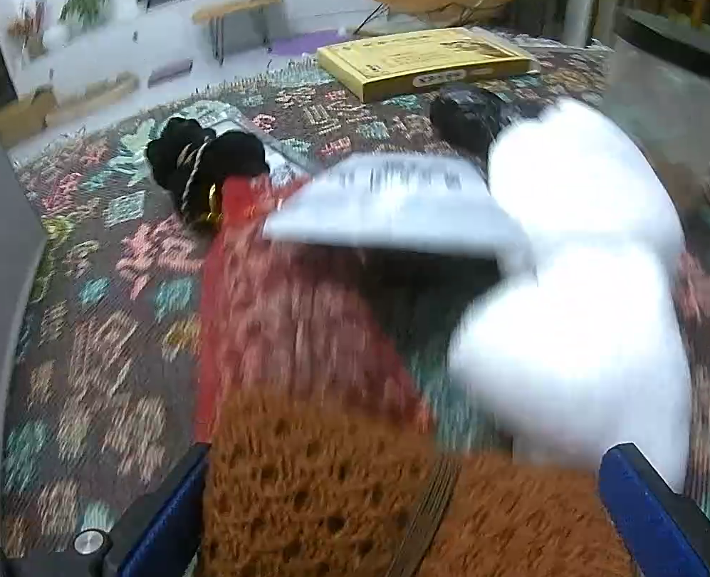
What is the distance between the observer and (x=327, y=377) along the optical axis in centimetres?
13.7

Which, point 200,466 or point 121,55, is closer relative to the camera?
point 200,466

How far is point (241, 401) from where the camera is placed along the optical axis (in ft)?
0.315

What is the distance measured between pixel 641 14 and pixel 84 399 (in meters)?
0.353

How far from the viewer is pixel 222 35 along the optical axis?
2.096 m

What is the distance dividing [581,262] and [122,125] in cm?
44.3

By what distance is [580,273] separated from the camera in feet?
0.374

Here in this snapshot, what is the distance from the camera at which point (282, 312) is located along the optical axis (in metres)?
0.145

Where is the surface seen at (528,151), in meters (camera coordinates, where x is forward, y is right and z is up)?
(0.141, 0.060, 0.049)

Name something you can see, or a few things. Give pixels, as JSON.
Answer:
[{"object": "dark brown strap", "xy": [417, 544]}]

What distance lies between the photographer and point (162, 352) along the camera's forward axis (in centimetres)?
19.1

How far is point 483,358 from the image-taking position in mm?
114

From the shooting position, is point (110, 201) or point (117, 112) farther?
point (117, 112)

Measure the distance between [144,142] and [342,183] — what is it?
0.282 metres

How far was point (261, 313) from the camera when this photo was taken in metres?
0.145

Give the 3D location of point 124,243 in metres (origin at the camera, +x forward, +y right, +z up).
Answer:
(0.250, -0.147, 0.030)

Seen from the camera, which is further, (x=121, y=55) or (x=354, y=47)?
(x=121, y=55)
